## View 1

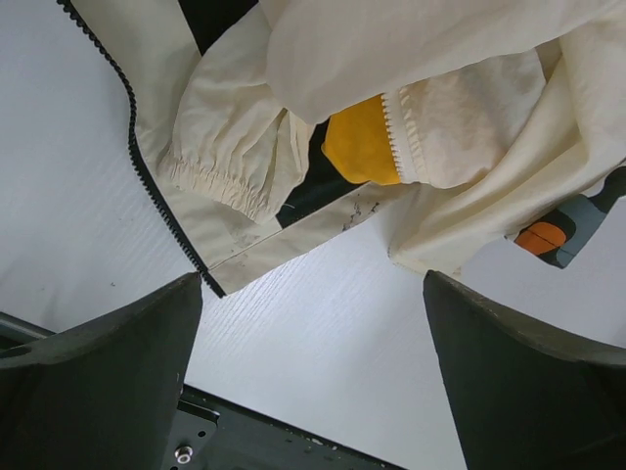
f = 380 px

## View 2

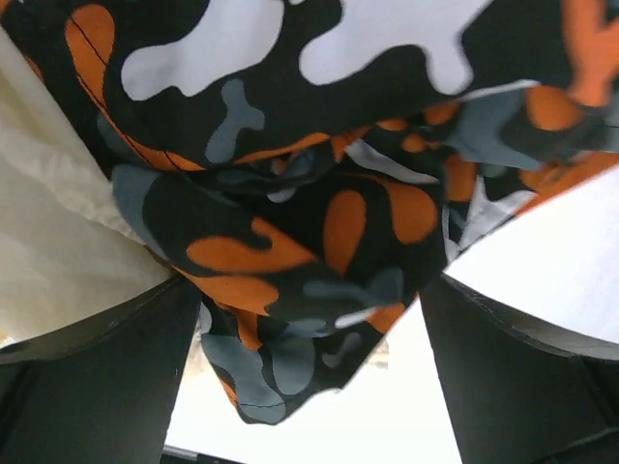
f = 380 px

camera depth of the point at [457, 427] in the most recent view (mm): 112
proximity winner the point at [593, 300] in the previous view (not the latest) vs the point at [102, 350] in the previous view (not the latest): point at [102, 350] in the previous view (not the latest)
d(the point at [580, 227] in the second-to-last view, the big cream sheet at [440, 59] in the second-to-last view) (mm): 136
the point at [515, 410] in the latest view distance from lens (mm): 79
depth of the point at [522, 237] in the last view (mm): 212
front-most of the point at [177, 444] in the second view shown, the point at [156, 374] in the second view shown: point at [156, 374] in the second view shown
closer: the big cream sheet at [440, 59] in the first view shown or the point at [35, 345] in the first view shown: point at [35, 345] in the first view shown
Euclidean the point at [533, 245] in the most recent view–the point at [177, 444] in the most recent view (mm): 366
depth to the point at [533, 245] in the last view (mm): 214
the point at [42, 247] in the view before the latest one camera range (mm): 236
